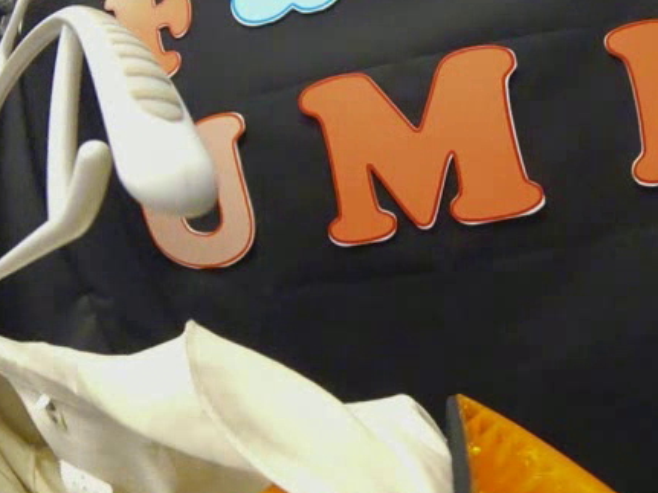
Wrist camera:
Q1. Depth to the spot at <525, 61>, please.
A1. 70.4 cm

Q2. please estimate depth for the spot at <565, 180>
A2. 71.6 cm

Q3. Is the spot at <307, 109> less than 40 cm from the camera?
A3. no

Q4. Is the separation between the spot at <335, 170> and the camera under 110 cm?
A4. yes

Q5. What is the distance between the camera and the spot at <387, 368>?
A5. 88.6 cm

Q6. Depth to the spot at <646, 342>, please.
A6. 70.5 cm

